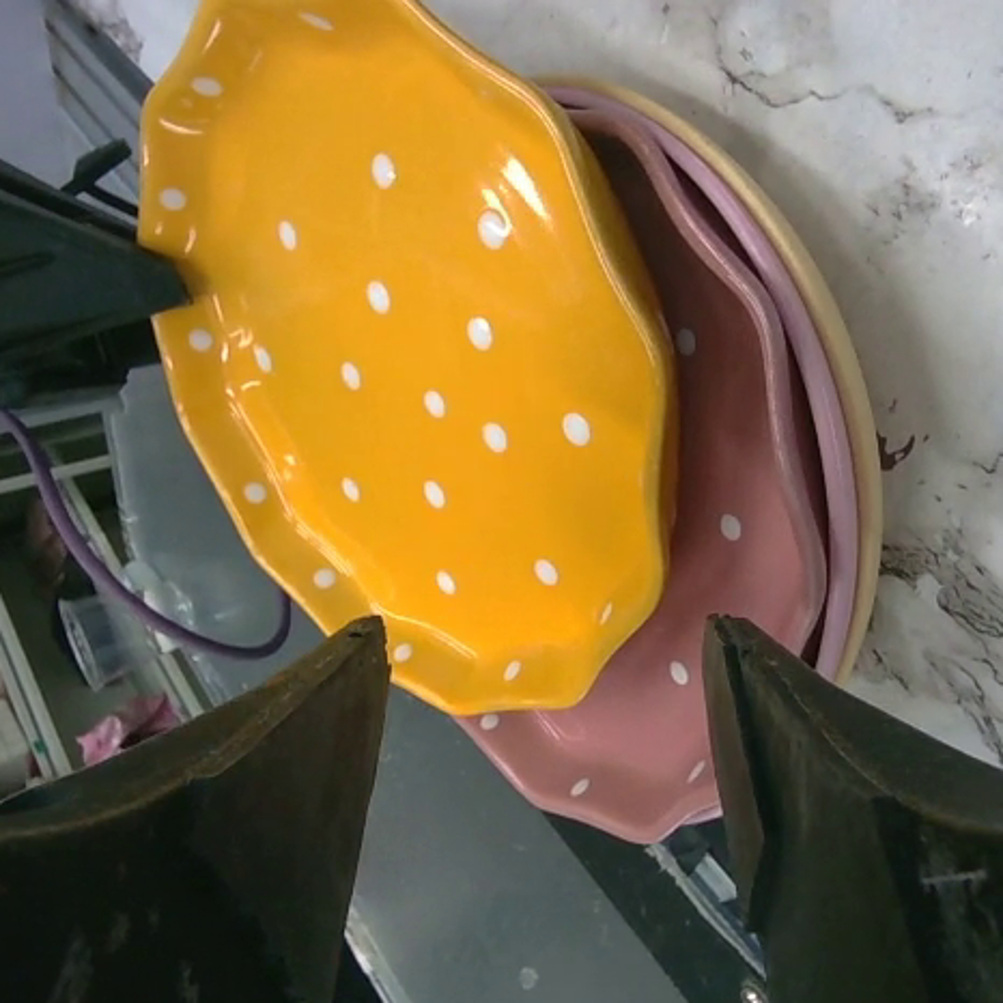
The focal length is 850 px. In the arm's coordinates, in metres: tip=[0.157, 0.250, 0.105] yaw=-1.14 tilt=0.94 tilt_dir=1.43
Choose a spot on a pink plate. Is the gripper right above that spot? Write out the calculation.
Pink plate: at (728, 539)
Spot straight below the gripper: (755, 539)
Offset right in the picture ~ -0.009 m
Offset up in the picture ~ -0.003 m
Picture right, in the arm's axes = (cos(yaw), sin(yaw)) = (cos(-1.14), sin(-1.14)) = (0.418, -0.909)
Picture up, in the arm's axes = (-sin(yaw), cos(yaw)) = (0.909, 0.418)
Move = offset right * picture right + offset up * picture up = -0.009 * (0.418, -0.909) + (-0.003) * (0.909, 0.418) = (-0.006, 0.007) m
Goal = tip + move = (0.157, 0.250) + (-0.006, 0.007) = (0.151, 0.257) m
Length of the move = sqrt((-0.006)**2 + 0.007**2) = 0.009 m
Lined up (within 0.02 m)? 0.009 < 0.02, so yes
